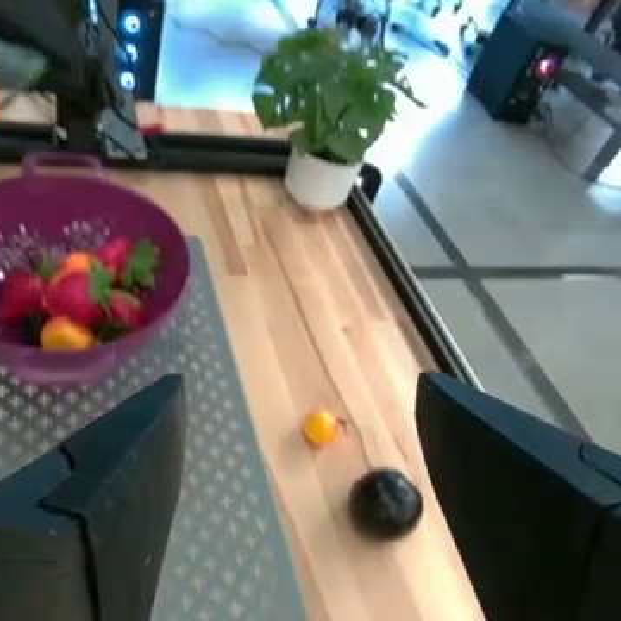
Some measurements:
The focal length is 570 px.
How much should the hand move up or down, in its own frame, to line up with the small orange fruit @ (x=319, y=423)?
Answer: Down by 22.2 cm
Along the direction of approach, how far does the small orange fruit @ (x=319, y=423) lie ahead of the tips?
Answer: Roughly 34.4 cm
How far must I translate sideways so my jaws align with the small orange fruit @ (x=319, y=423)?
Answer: Right by 4.2 cm
